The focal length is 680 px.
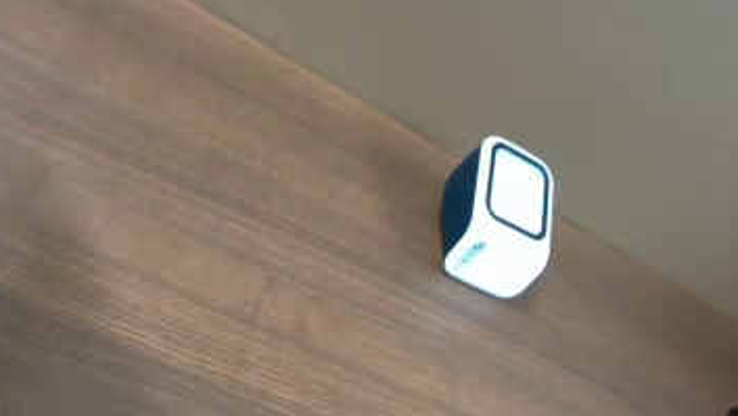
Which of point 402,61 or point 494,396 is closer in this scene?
point 494,396

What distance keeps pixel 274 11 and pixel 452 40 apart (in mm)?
177

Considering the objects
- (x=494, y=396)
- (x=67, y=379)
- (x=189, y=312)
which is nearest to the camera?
(x=67, y=379)

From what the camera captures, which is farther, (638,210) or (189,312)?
(638,210)

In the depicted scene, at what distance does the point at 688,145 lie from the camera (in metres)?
0.722

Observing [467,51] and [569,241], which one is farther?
[569,241]

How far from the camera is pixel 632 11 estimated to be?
0.631 m

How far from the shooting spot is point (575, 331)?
669mm

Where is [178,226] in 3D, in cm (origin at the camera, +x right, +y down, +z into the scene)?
(-13.4, 1.3, 47.7)

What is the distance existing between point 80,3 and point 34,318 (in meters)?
0.309

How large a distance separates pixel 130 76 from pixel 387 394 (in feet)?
1.058

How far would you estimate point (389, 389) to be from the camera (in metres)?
0.490

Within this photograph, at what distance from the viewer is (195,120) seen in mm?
557

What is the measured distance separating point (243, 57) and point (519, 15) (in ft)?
0.873

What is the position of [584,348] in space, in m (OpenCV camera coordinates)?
(0.209, 0.136, 0.660)

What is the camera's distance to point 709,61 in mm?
656

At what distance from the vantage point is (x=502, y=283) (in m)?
0.616

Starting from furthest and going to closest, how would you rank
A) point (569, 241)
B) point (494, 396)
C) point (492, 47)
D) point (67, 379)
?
point (569, 241) → point (492, 47) → point (494, 396) → point (67, 379)

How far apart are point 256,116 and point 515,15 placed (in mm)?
263

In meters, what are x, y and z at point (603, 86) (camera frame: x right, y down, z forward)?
(0.236, -0.122, 0.686)

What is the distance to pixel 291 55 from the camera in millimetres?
694

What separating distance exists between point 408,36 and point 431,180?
0.146m

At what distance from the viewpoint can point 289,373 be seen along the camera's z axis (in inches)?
17.78
